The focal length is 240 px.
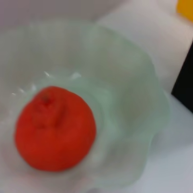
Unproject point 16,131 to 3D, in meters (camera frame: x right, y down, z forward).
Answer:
(-0.077, 0.033, 0.239)

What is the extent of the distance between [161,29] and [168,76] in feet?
0.271

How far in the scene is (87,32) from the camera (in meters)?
0.286

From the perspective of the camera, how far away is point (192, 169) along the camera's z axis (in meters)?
0.258

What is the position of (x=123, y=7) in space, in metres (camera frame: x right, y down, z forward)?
(0.041, -0.138, 0.379)

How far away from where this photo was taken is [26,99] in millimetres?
300

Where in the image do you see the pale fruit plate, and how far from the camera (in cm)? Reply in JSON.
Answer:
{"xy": [141, 84], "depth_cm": 26.0}

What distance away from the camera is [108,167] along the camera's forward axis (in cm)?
24.2

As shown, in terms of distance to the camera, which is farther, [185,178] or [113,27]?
[113,27]

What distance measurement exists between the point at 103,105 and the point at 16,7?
0.146 m

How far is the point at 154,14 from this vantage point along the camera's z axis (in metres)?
0.369

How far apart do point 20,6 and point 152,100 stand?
0.176 m

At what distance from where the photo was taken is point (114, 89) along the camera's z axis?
0.969 feet

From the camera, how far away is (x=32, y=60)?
29.9cm

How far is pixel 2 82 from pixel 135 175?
181 mm

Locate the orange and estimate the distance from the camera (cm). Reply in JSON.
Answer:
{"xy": [55, 133], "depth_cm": 22.5}

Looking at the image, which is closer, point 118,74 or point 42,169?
point 42,169

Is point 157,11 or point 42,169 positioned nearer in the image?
point 42,169

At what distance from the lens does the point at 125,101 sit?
278 millimetres
